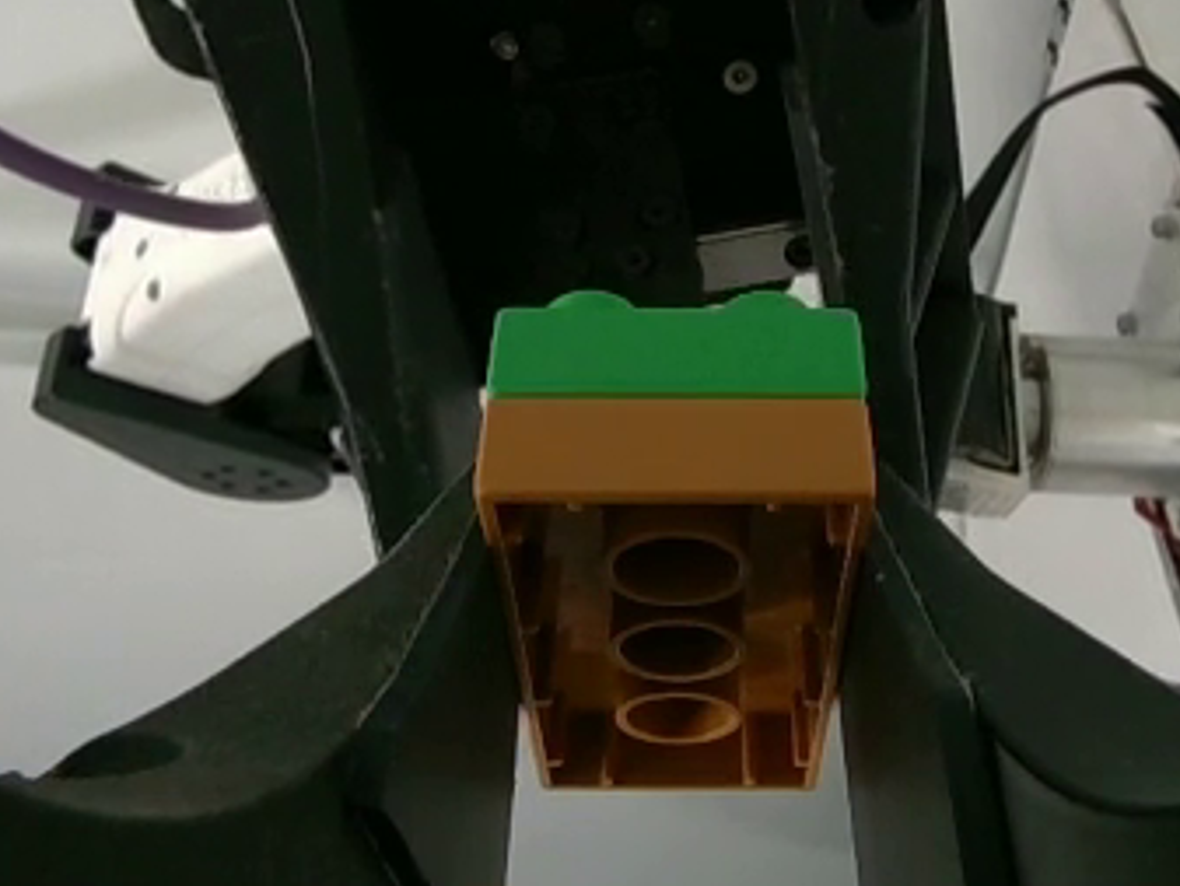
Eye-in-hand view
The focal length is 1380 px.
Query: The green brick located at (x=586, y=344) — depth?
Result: roughly 11.7 centimetres
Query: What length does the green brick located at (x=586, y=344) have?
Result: roughly 3.1 centimetres
